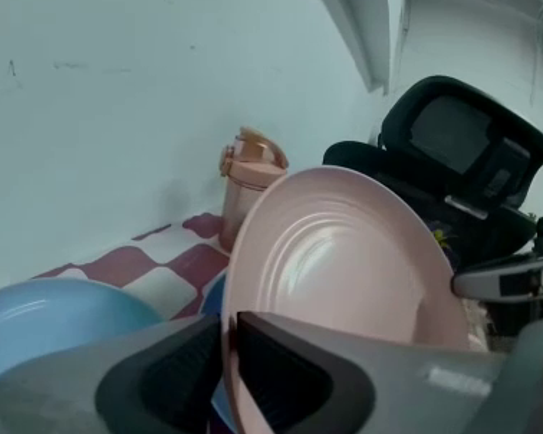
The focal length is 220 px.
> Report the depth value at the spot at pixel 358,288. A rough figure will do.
The spot at pixel 358,288 sits about 17 centimetres away.
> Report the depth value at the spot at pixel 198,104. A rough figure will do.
The spot at pixel 198,104 sits about 29 centimetres away.
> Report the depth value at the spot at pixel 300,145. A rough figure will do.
The spot at pixel 300,145 sits about 76 centimetres away.
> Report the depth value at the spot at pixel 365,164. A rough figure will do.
The spot at pixel 365,164 sits about 39 centimetres away.
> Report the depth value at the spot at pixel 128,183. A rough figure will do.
The spot at pixel 128,183 sits about 24 centimetres away.
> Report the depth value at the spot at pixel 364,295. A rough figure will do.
The spot at pixel 364,295 sits about 17 centimetres away.
